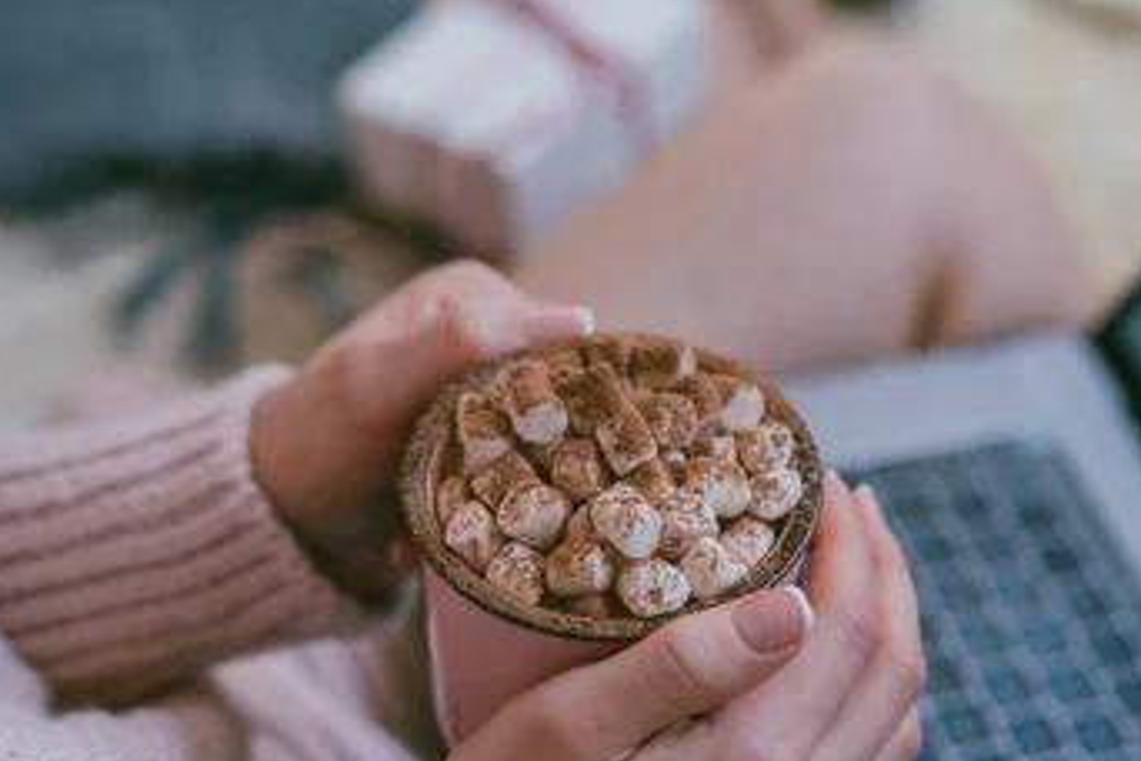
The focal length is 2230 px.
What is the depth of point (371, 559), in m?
0.612
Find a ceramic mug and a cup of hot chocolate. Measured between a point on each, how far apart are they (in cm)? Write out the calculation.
Ceramic mug: pixel (542, 635), depth ≈ 48.5 cm
Cup of hot chocolate: pixel (595, 509), depth ≈ 49.0 cm
Offset across the image ≈ 3.0 cm
Depth offset = 49.0 − 48.5 = 0.5 cm
Straight-line distance = √(offset across the image² + depth offset²) = √(3.0² + 0.5²) = 3.0 cm
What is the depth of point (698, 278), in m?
0.750
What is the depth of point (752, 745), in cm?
49.6
